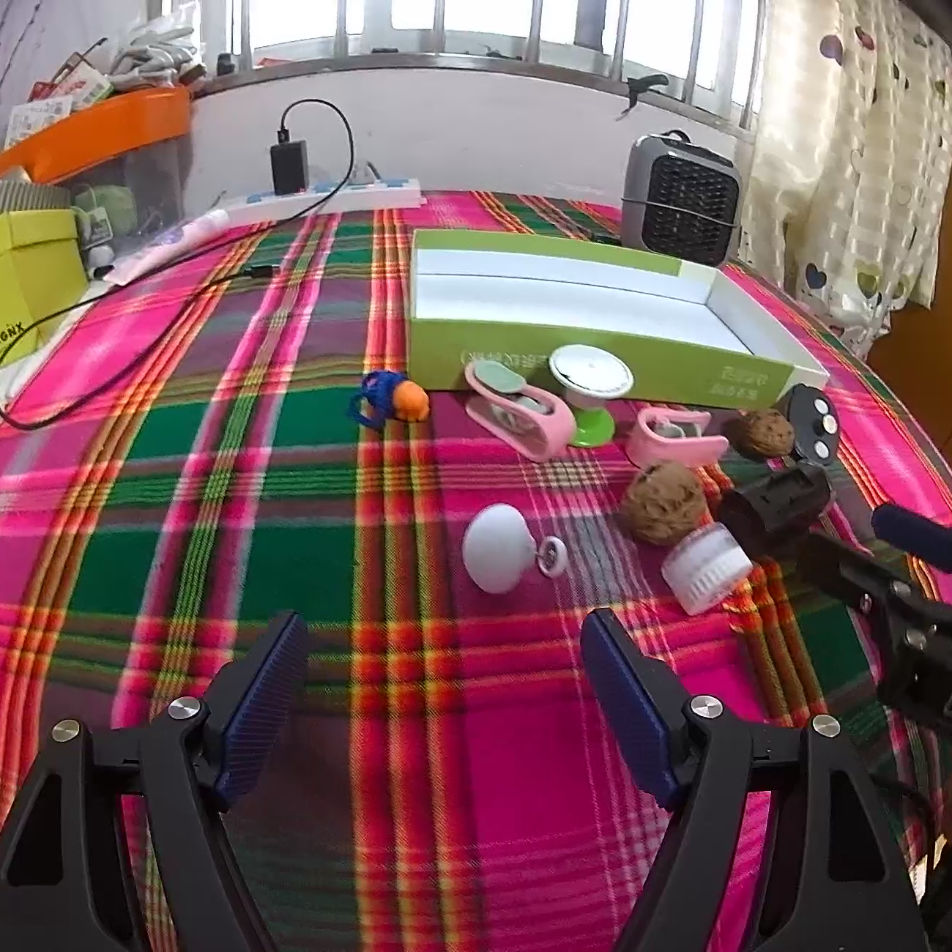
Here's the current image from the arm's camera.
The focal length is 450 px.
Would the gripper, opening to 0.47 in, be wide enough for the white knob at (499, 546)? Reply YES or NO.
NO
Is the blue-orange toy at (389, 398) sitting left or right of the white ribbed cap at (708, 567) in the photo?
left
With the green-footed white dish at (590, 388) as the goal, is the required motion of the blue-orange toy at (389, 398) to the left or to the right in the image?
right
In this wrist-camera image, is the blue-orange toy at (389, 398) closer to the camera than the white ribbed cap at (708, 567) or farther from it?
farther
